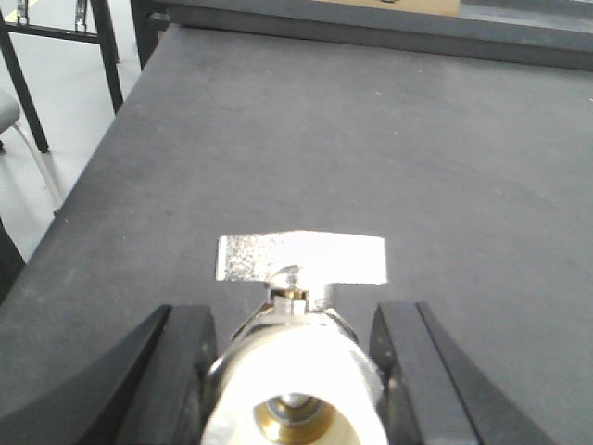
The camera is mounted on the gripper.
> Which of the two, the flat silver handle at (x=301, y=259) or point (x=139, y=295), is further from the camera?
point (x=139, y=295)
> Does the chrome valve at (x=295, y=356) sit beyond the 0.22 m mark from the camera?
no
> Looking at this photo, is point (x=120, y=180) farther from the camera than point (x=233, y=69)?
no
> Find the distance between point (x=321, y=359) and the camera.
0.094 m
